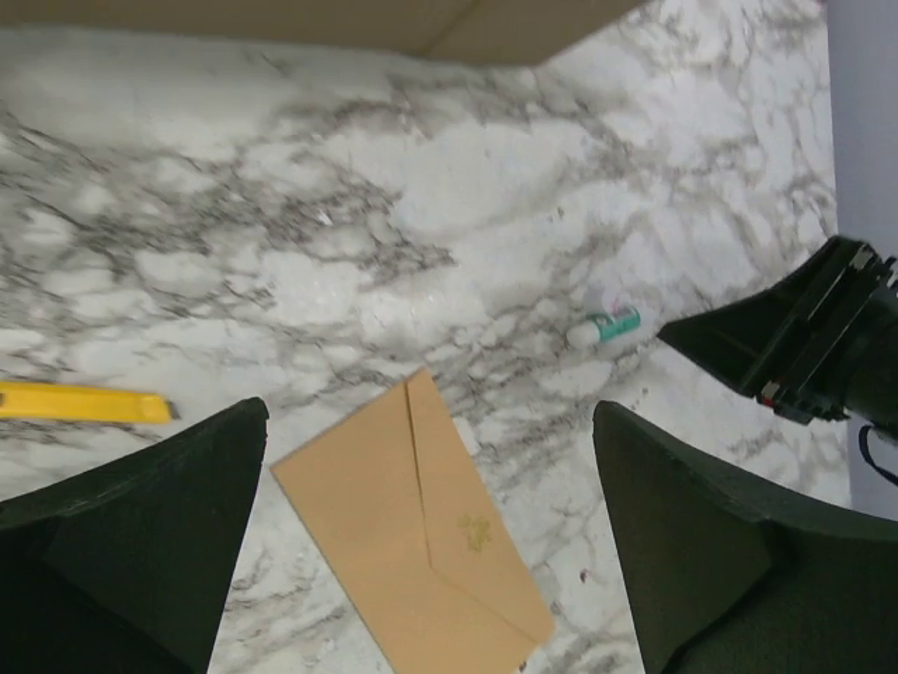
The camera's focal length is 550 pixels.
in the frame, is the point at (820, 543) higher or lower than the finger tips lower
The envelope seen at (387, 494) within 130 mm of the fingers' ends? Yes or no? no
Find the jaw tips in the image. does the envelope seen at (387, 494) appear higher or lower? lower
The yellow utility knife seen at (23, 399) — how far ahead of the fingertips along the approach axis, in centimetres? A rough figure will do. roughly 5 cm
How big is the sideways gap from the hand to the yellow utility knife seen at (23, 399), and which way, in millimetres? left by 178 mm
